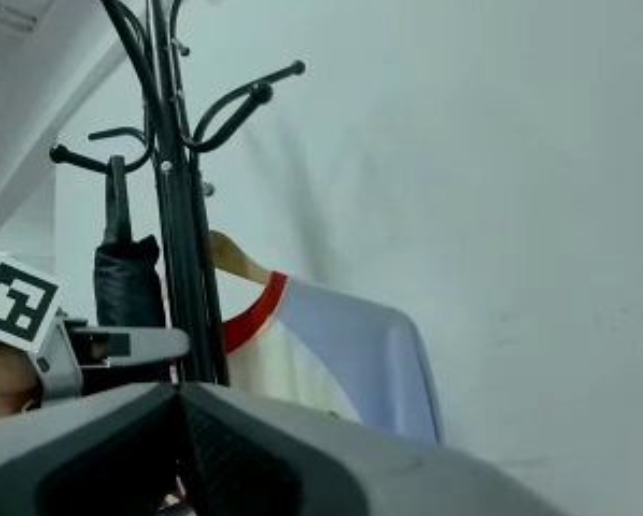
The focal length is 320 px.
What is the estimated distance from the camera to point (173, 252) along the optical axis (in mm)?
303

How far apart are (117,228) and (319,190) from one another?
40.1 cm

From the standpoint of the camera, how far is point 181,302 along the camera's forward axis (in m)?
0.30

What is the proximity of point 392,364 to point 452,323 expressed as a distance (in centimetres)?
19.0

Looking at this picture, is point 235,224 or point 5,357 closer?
point 5,357

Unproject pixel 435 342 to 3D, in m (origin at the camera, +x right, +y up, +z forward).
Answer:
(0.175, -0.126, 0.523)

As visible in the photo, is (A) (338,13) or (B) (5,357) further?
(A) (338,13)

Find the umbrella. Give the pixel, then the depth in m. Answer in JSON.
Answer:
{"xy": [125, 280], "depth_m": 0.264}

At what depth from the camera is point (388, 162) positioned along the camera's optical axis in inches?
22.07

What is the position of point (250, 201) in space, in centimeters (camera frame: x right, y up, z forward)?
(-14.2, 11.8, 66.5)

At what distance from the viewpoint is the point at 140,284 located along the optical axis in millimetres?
272

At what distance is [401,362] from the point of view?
0.37m

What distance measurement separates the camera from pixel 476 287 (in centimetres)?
50.6

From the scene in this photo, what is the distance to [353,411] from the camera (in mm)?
362

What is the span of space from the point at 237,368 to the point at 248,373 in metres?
0.01

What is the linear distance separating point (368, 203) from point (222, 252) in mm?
292

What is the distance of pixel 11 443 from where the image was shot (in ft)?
0.15

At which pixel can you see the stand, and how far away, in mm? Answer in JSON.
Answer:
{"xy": [170, 162], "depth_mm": 312}

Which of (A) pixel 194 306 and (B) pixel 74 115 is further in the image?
(B) pixel 74 115
